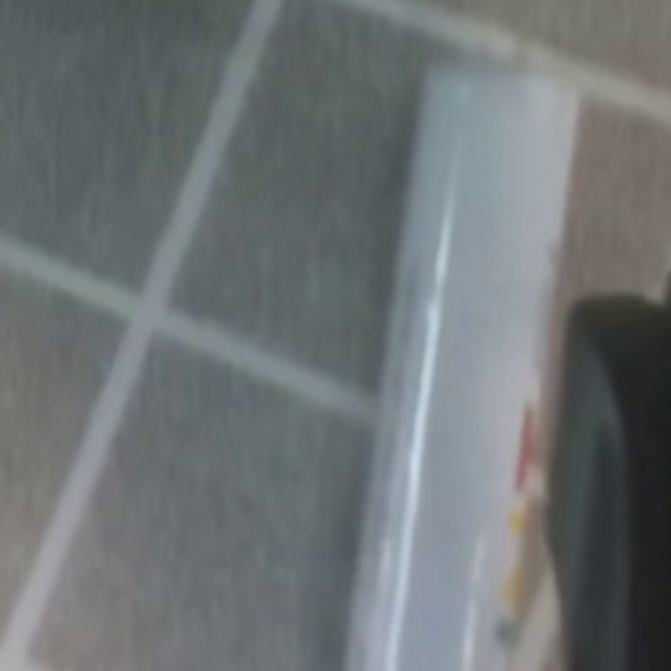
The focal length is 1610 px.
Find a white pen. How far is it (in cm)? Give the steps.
Pixel: (445, 407)
Opposite edges: (380, 403), (536, 424)
Apparent size = √((536 − 380)² + (424 − 403)²) = 157 px
True size ≈ 1.5 cm
Distance from the camera = focal length × true size / apparent size = 1610 × 1.5 / 157 = 15.4 cm
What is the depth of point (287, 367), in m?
0.18
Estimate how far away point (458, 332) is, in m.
0.16
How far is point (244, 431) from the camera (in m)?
0.18
